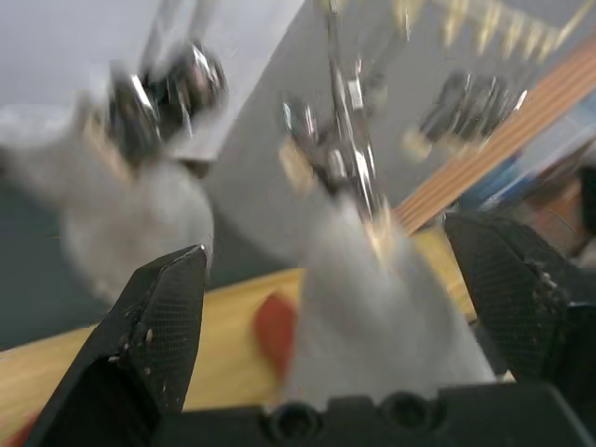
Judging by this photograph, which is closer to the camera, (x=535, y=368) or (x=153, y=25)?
(x=535, y=368)

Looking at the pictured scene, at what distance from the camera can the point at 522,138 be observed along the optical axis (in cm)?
46.4

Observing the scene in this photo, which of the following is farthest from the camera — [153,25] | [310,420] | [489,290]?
[153,25]

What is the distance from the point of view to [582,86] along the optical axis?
41.4cm

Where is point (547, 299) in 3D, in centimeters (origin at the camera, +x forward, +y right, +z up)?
(6.6, 4.5, -1.4)

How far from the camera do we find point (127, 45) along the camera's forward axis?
89.5 centimetres

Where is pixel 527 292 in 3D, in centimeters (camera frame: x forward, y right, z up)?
(7.1, 4.4, -1.4)

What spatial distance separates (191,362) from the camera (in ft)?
0.293

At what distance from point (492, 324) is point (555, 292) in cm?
2.0

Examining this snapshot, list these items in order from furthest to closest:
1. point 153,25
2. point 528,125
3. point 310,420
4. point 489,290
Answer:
point 153,25 → point 528,125 → point 489,290 → point 310,420

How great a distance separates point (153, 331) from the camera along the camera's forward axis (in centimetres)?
7.0

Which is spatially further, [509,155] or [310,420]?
[509,155]

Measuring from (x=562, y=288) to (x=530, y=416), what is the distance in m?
0.027

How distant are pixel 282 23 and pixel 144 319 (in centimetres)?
110.8

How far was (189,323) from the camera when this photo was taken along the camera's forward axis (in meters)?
0.091

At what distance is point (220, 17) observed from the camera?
0.928 meters

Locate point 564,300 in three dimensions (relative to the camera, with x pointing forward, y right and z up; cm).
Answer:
(6.4, 4.6, -1.4)

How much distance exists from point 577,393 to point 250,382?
0.358m

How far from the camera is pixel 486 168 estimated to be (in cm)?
49.9

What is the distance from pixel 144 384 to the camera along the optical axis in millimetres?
66

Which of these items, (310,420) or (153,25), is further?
(153,25)

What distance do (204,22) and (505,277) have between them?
3.400 ft
